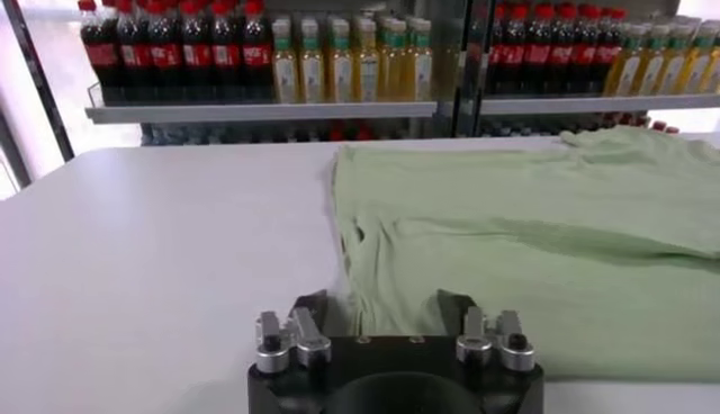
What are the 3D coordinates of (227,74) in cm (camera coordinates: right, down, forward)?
(-33.9, -33.8, 91.7)

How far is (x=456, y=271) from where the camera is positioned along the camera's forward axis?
0.871ft

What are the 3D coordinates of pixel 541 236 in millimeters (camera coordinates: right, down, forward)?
(145, 21, 300)

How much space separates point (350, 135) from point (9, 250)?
900 millimetres

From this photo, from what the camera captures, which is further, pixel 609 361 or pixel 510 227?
pixel 510 227

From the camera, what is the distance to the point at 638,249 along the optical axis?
28.3 centimetres

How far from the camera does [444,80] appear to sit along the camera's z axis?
0.952 meters

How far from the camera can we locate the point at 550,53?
1021 mm

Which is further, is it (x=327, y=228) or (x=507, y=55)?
(x=507, y=55)

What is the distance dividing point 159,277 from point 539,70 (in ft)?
3.612

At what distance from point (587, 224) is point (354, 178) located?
224 mm

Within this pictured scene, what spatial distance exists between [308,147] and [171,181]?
0.550ft

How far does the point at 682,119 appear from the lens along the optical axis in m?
1.641

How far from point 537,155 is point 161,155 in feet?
1.502

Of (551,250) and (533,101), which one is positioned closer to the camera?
(551,250)

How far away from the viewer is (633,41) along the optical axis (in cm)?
103.2

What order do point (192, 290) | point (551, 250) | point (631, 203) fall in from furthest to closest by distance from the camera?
point (631, 203) → point (551, 250) → point (192, 290)

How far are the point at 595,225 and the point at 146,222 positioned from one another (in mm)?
394

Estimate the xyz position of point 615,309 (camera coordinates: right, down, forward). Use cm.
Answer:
(16.1, 6.3, 23.4)

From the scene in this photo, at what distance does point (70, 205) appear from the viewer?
33.7 centimetres

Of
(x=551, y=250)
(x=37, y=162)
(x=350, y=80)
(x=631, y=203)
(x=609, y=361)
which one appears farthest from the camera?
(x=37, y=162)

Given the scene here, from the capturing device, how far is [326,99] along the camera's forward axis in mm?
985

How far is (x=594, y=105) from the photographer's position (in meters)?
1.075
